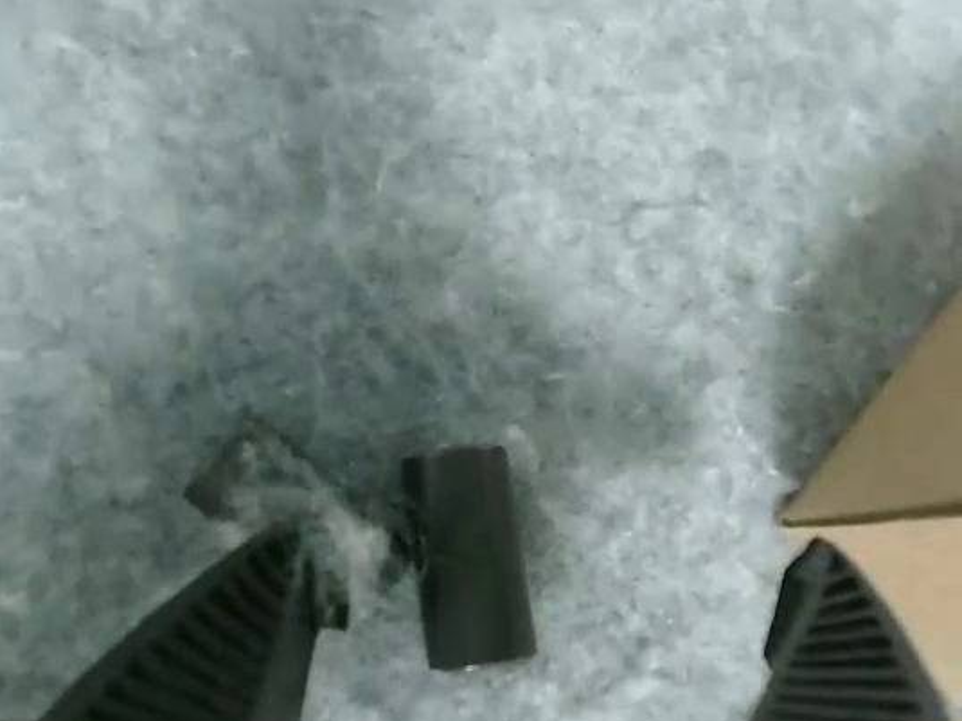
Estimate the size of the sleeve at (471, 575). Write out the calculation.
Actual size ≈ 3.2 cm
Opposite edges: (454, 449), (484, 664)
Size in the image = √((484 - 454)² + (664 - 449)²) = 217 px
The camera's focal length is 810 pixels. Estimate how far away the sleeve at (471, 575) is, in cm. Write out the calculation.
Depth = focal length · actual size / size in the image = 810 · 3.2 / 217 = 11.9 cm
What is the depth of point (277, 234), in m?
0.142
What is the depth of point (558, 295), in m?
0.150
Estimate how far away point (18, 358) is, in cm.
13.0
